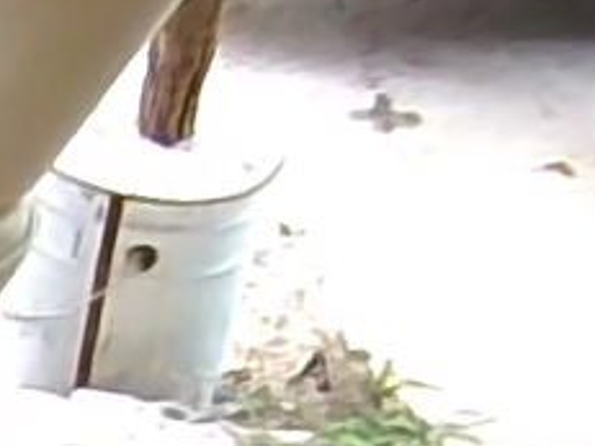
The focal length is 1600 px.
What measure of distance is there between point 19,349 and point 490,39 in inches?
53.75

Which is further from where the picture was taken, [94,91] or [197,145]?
[197,145]

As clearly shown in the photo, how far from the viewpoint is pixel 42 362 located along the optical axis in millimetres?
1636

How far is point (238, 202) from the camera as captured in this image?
158.7 cm

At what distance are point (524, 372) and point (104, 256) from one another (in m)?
0.537

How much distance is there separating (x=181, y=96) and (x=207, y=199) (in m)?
0.104

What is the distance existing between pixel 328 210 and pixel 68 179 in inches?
28.32

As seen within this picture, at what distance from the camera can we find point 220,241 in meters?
1.600

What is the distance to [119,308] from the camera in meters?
1.567

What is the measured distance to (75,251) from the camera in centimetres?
156.5

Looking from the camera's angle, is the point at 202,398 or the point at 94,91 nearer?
the point at 94,91

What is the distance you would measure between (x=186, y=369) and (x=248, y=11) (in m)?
1.301

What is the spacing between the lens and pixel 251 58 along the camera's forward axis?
2676 mm

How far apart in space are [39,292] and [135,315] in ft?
0.370

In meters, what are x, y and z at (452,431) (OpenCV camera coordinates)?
(0.152, 0.207, 1.602)

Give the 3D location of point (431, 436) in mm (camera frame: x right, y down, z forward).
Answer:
(129, 207, 1565)

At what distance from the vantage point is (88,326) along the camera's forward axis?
5.197 ft

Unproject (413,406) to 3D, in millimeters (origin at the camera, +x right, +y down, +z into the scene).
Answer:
(117, 187, 1651)

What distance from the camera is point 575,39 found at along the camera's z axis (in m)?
2.831

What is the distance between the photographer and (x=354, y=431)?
5.185 feet
